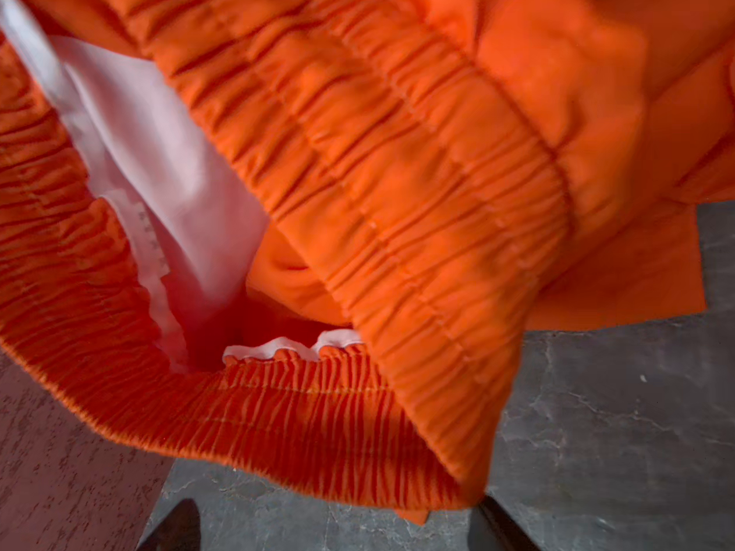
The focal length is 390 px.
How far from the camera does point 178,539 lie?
74 mm

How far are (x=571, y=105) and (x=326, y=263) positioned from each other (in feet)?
0.187

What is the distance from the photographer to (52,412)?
0.463 metres

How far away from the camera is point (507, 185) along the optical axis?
0.274 ft

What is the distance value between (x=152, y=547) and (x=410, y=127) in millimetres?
93

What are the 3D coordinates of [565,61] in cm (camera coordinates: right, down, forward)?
(3.9, -4.0, 8.4)

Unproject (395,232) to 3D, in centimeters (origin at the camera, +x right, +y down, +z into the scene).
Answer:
(0.5, -0.8, 8.3)

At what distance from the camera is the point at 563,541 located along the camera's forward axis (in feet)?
0.639

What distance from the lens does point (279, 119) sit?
0.274 ft

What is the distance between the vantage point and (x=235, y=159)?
0.265 feet

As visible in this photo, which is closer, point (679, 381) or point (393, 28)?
point (393, 28)

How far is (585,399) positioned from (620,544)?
6.3cm

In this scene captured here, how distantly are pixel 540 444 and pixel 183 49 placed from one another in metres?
0.235

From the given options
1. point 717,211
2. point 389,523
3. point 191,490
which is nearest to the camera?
point 717,211

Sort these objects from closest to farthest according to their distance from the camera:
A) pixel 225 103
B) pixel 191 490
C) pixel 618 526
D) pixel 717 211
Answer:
pixel 225 103 → pixel 618 526 → pixel 717 211 → pixel 191 490

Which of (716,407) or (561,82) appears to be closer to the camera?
(561,82)

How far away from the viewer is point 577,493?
0.201 m

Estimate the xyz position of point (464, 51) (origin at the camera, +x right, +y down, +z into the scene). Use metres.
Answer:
(0.020, -0.044, 0.087)

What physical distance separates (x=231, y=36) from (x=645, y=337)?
0.755 ft

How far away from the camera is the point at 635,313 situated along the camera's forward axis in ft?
0.720

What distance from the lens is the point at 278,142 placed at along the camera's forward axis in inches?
3.26

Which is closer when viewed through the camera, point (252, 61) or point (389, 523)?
point (252, 61)

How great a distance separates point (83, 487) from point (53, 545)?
2.73 inches
